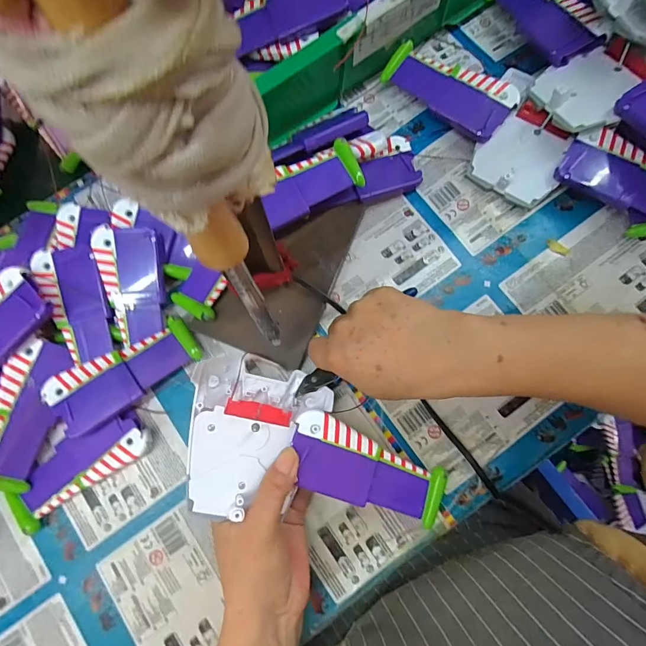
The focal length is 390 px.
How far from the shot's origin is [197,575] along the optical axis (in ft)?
1.019

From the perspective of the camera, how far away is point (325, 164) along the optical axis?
328 mm

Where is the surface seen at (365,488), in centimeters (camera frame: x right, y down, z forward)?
(3.0, 11.9, 28.2)

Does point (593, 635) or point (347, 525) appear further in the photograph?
point (347, 525)

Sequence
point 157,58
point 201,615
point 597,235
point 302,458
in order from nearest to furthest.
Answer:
point 157,58
point 302,458
point 201,615
point 597,235

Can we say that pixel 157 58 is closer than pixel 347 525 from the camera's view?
Yes

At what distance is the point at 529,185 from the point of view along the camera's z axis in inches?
13.52

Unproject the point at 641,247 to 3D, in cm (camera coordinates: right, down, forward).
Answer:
(27.6, -6.5, 33.9)

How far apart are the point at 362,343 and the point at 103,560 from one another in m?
0.274

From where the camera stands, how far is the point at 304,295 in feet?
1.101

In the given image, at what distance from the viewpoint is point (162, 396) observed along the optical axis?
33.9 centimetres

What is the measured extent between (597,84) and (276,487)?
1.320ft

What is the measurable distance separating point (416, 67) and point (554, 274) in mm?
227

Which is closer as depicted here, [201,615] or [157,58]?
[157,58]

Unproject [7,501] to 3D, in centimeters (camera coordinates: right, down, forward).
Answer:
(-25.5, 14.5, 31.6)

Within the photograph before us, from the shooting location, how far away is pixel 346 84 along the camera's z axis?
0.374m

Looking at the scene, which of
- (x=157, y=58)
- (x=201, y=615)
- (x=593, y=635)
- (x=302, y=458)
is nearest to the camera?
(x=157, y=58)

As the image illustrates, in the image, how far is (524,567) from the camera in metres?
0.236

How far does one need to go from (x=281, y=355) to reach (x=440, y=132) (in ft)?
0.839

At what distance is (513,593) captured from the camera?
0.737 ft

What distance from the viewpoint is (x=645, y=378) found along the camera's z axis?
235 mm

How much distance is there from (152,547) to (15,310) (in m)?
0.216

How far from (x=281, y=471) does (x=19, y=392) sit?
0.225 m
